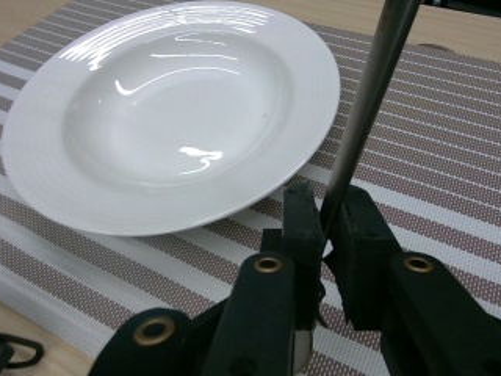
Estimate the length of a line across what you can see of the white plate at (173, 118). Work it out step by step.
Physical size ≈ 20.3 cm
Edge pixels: (3, 166), (337, 70)
Apparent size = √((337 - 3)² + (166 - 70)²) = 348 px
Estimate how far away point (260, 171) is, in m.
0.18
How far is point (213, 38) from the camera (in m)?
0.27
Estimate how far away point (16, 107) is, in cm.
21.7
